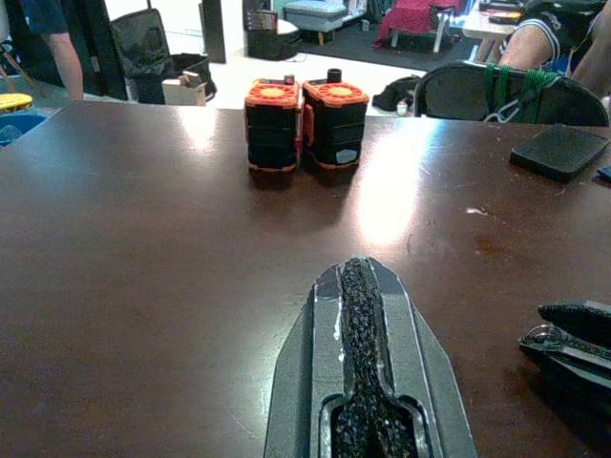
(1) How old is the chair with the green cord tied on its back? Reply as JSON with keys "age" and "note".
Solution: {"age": null, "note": "can't tell the chair's age from a photo"}
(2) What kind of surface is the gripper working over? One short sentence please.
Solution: It's over a smooth, shiny dark brown tabletop.
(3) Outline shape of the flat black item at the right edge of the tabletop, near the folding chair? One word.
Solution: Rectangular
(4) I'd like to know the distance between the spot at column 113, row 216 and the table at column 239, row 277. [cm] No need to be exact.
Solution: roughly 15cm
